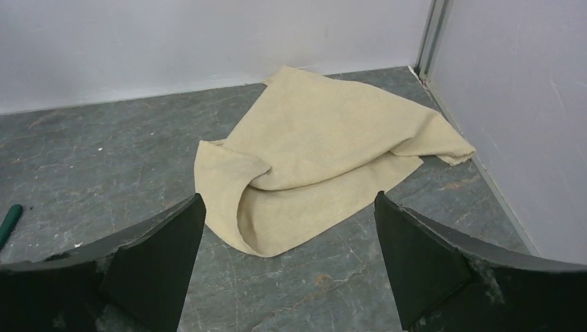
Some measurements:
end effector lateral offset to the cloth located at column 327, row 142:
Right 2.4 inches.
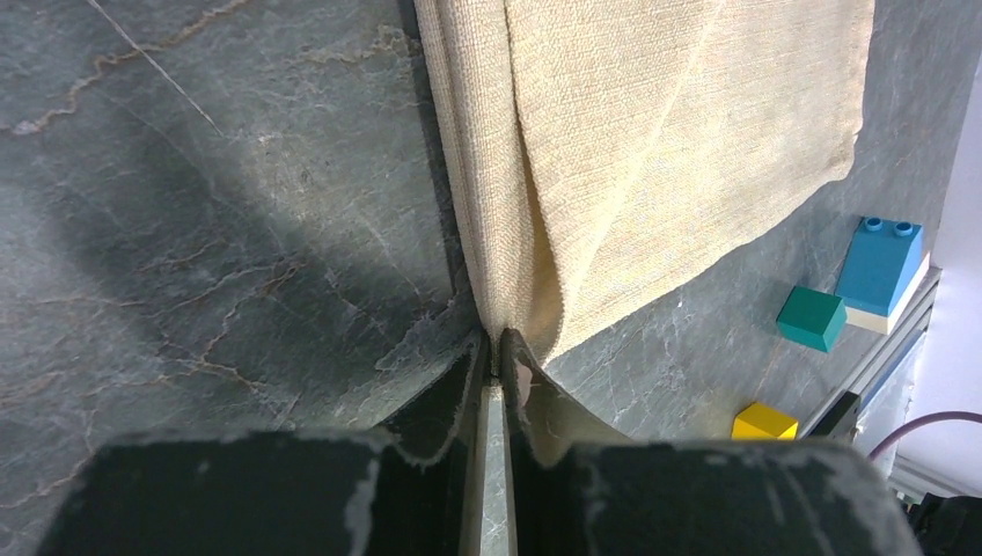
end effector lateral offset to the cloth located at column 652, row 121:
Right 2.1 inches.
